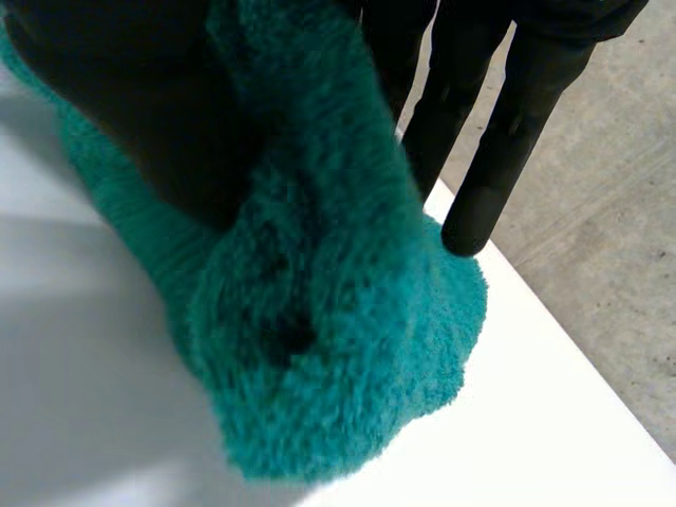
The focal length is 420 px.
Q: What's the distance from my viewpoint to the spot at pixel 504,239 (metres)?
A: 0.639 metres.
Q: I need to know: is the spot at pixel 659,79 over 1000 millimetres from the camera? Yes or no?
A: No.
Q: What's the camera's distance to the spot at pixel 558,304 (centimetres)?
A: 58.8 centimetres.
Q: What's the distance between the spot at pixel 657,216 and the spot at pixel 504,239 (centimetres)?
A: 19.1 centimetres.
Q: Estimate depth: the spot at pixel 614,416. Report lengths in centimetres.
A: 43.0 centimetres.
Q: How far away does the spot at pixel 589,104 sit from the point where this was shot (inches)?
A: 23.0 inches.
